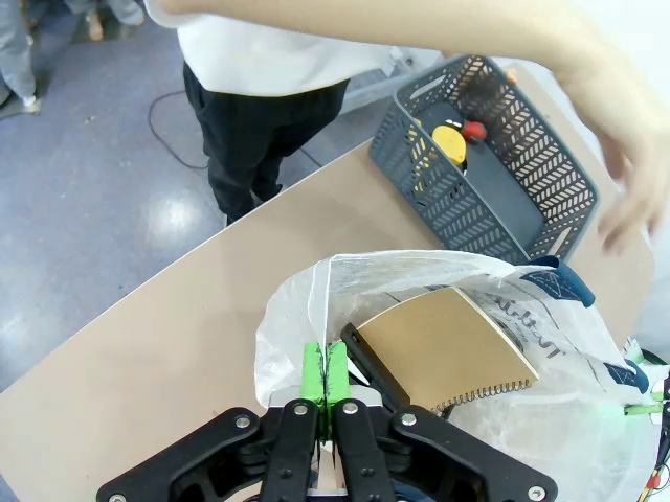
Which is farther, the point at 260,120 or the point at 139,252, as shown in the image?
the point at 139,252

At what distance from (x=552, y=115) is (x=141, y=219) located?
1313 millimetres

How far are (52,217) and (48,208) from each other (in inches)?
1.78

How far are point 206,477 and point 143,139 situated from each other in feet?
5.053

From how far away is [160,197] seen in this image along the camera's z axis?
4.263ft

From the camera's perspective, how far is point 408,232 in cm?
50.4

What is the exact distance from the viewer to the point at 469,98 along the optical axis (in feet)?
1.837

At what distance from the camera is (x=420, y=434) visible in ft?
0.296

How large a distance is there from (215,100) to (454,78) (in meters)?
0.387

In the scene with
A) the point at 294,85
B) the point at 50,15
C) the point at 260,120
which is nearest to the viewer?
the point at 294,85

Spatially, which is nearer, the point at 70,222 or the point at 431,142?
the point at 431,142

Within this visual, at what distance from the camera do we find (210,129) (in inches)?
25.46

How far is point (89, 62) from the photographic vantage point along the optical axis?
4.448 ft

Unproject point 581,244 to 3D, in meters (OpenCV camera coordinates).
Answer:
(0.456, -0.021, 0.598)

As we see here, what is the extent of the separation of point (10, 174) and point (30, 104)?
36.2cm

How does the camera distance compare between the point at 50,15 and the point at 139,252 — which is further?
the point at 50,15

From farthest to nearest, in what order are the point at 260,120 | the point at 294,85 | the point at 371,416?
1. the point at 260,120
2. the point at 294,85
3. the point at 371,416

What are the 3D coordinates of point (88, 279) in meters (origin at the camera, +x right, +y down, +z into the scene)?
(-0.875, 0.086, 1.151)

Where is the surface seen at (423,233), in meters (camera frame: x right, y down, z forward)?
(0.122, -0.030, 0.511)

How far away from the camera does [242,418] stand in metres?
0.095

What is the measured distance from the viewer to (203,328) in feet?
1.319

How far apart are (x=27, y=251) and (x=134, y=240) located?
0.464 m

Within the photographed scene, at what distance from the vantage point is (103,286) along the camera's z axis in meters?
1.163
